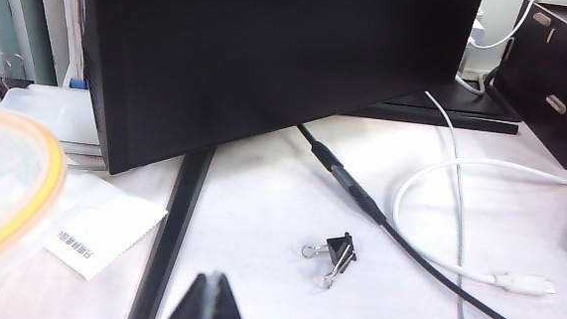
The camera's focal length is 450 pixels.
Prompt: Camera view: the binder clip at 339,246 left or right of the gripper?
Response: Right

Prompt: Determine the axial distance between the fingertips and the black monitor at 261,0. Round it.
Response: 23cm

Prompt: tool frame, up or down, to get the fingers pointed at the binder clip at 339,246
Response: Down

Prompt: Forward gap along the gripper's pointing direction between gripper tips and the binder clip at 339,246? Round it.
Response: 15cm

